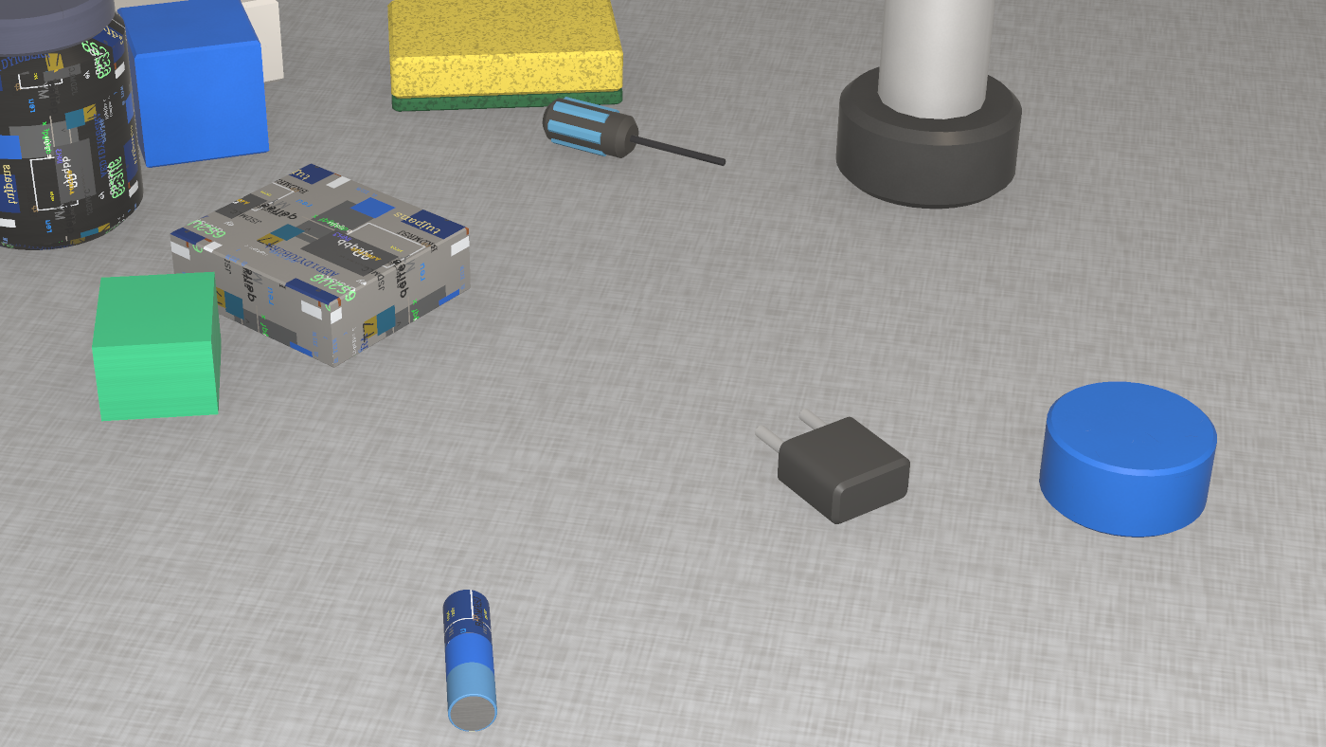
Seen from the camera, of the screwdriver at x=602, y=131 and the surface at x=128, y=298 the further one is the screwdriver at x=602, y=131.
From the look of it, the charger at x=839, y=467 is 76.9 centimeters from the camera.
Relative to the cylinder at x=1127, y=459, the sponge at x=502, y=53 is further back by 26.0 centimeters.
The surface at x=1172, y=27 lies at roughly 111.9 centimeters from the camera.
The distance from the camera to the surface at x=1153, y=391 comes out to 79.4 centimeters.
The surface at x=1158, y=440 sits 76.8 centimeters from the camera.
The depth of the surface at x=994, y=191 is 96.2 centimeters.
